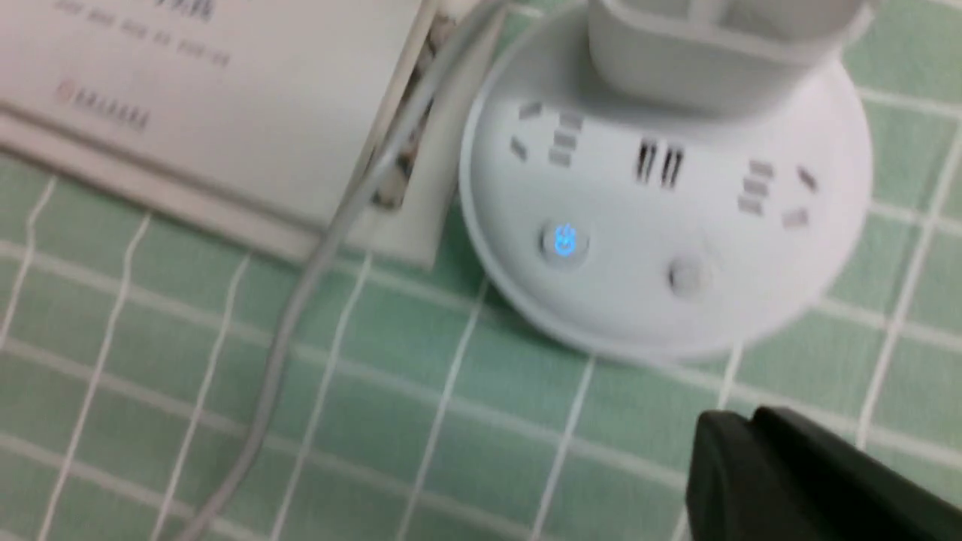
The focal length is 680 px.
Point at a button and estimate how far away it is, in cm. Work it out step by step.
Position in the image: (566, 237)
Edge pixels: (542, 243), (588, 243)
Size in the image = 588 − 542 = 46 px
Physical size ≈ 1.5 cm
Distance from the camera = focal length × physical size ÷ size in the image = 680 × 1.5 ÷ 46 = 22.2 cm
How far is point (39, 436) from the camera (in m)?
0.29
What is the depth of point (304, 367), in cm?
26.9
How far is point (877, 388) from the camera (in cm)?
24.2
